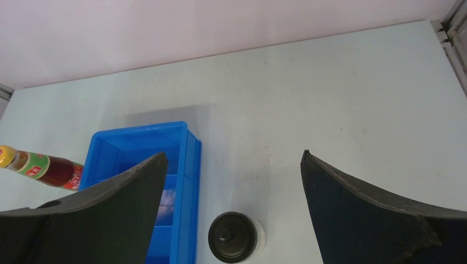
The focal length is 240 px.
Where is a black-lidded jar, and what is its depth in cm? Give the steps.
Position in the image: (233, 237)
Edges: (208, 242), (257, 232)
Size in the image = sqrt((257 - 208)^2 + (242 - 232)^2) = 50 px
Physical size: about 6.5 cm
Distance from the camera = focal length * physical size / size in the image = 240 * 6.5 / 50 = 31.2 cm
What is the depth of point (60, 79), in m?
0.677
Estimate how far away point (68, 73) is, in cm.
65.4
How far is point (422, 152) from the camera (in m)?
0.388
